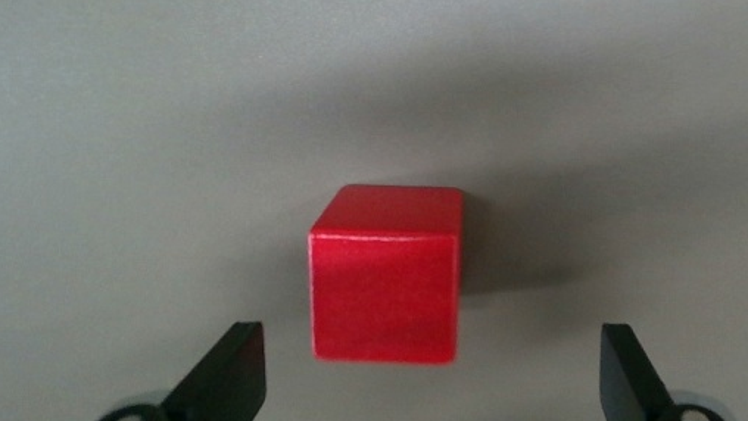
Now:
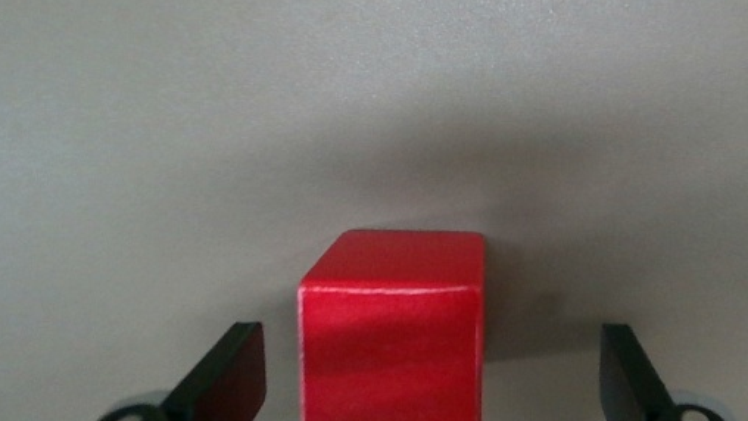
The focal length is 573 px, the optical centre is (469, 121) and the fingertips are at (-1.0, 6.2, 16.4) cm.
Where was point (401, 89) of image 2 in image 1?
[392, 64]
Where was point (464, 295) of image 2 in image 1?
[445, 242]
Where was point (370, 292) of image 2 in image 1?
[367, 239]
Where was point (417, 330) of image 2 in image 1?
[406, 270]
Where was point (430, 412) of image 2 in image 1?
[416, 334]
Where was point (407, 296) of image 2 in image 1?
[398, 243]
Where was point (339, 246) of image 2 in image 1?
[340, 199]
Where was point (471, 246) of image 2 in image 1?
[452, 201]
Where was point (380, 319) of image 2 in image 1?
[376, 261]
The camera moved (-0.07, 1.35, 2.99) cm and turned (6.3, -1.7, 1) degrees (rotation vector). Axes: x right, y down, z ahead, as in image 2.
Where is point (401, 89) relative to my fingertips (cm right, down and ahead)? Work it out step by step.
Same point in image 1: (392, 64)
Lens distortion: small
Without the rotation = (392, 64) rotated by (-6.3, 1.7, -1) degrees = (409, 128)
Shift in y = 128 - 89 = 39 px
Pixels from centre = 128 - 121 = 7 px
Depth = (focal length · move down - pixels from centre · move ahead) / shift = (573 · 1.35 - 7 · 2.99) / 39 = (773.55 - 20.93) / 39 = 752.62 / 39 = 19.3 cm
Right of the camera = (x - centre x) · depth / focal length = (401 - 469) · 19.3 / 573 = -2.3 cm
Down from the camera = (y - centre y) · depth / focal length = (89 - 121) · 19.3 / 573 = -1.1 cm
Offset = (right, down, depth) - fingertips = (-2.3, -1.1, 19.3) - (-1.0, 6.2, 16.4) = (-1.3, -7.3, 2.9) cm
Between the fingers? no
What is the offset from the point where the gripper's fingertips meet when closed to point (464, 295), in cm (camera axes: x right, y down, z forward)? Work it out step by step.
Same point in image 1: (445, 242)
Lens distortion: small
Without the rotation = (445, 242) rotated by (-6.3, 1.7, -1) degrees = (464, 310)
Shift in y = 310 - 295 = 15 px
Pixels from centre = 310 - 121 = 189 px
Depth = (focal length · move down - pixels from centre · move ahead) / shift = (573 · 1.35 - 189 · 2.99) / 15 = (773.55 - 565.11) / 15 = 208.44 / 15 = 13.9 cm
Right of the camera = (x - centre x) · depth / focal length = (464 - 469) · 13.9 / 573 = -0.1 cm
Down from the camera = (y - centre y) · depth / focal length = (295 - 121) · 13.9 / 573 = 4.2 cm
Offset = (right, down, depth) - fingertips = (-0.1, 4.2, 13.9) - (-1.0, 6.2, 16.4) = (0.9, -2.0, -2.5) cm
Between the fingers? no
